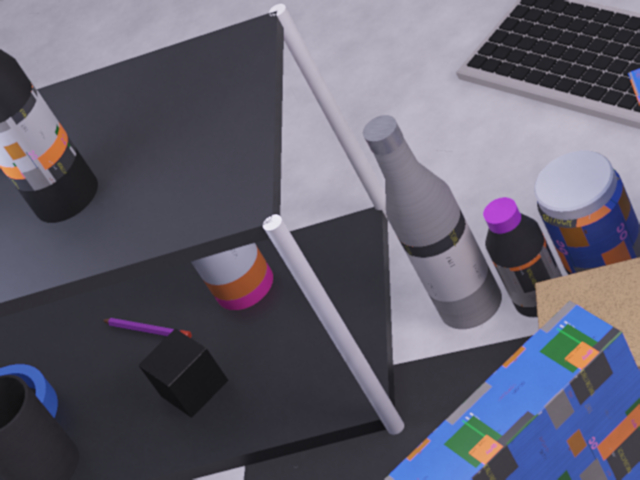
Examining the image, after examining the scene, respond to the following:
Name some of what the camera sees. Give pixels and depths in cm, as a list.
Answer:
- bottle (518, 253): 158.0 cm
- jar (587, 212): 156.7 cm

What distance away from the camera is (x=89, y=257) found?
1.49 m

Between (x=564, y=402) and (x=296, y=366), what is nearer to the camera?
(x=564, y=402)

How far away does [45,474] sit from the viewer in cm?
168.6

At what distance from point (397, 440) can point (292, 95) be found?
51.5 centimetres

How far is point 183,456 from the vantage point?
166.9 centimetres

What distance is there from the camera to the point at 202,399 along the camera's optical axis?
1697mm

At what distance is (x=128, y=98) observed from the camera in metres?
1.62

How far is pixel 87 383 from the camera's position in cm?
178.4

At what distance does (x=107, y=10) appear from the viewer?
7.351 feet

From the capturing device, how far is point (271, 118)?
59.96 inches

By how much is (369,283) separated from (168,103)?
0.27m

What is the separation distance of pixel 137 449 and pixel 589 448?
0.58 meters

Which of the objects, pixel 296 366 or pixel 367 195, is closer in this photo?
pixel 296 366

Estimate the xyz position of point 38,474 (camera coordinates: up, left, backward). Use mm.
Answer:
(-214, 256, -1682)

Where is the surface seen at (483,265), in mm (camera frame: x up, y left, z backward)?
(-23, -144, -1632)

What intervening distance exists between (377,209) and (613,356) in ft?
1.97

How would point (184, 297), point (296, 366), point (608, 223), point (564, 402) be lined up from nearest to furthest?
1. point (564, 402)
2. point (608, 223)
3. point (296, 366)
4. point (184, 297)
